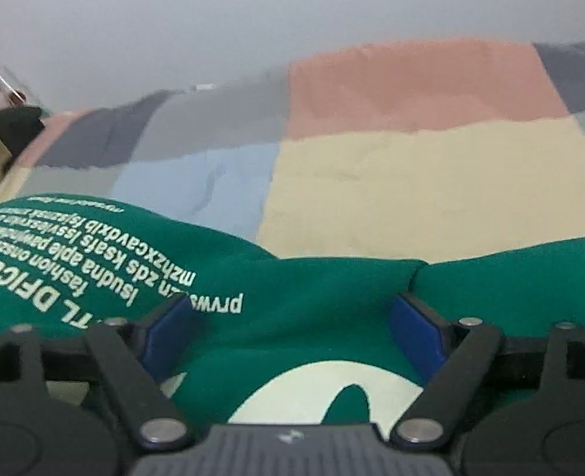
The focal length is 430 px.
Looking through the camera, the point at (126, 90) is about 60.9 in away.
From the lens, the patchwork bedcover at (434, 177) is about 10.4 in away.
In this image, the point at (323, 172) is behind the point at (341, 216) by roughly 1.6 in.
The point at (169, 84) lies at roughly 59.8 in from the camera.
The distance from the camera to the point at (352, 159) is 12.0 in.
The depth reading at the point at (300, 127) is 14.1 in.
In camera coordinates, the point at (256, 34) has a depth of 53.6 in.
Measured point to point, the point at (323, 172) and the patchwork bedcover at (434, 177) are 3.1 in apart.
